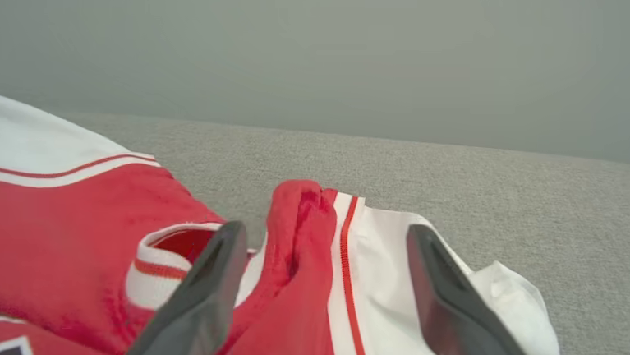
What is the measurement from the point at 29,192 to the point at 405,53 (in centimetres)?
40.8

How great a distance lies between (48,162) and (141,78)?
0.397 metres

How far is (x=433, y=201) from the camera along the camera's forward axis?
261 millimetres

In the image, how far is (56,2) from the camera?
52.4cm

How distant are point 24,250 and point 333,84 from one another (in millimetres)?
412

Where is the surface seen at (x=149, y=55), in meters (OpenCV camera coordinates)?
(-0.221, -0.163, 0.545)

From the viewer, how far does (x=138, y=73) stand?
563 millimetres

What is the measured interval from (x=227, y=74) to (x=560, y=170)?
401 millimetres

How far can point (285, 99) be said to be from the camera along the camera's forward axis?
0.543 metres

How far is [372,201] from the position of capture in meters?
0.257

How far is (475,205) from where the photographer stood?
261 millimetres

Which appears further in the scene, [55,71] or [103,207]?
[55,71]

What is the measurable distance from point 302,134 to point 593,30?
1.105 feet

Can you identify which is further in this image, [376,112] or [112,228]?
[376,112]

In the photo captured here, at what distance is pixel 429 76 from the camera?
490 mm

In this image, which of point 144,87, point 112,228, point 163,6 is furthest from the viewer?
point 144,87

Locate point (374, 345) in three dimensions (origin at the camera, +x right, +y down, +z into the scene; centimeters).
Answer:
(2.4, 6.9, 16.1)

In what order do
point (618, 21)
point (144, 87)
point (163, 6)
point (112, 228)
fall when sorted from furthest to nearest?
point (144, 87) > point (163, 6) > point (618, 21) > point (112, 228)

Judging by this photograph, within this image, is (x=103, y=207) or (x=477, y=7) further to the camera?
(x=477, y=7)

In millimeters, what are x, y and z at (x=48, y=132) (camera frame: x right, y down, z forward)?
(-148, -25, 222)

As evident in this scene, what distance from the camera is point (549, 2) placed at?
422mm

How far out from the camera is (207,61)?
0.532 m
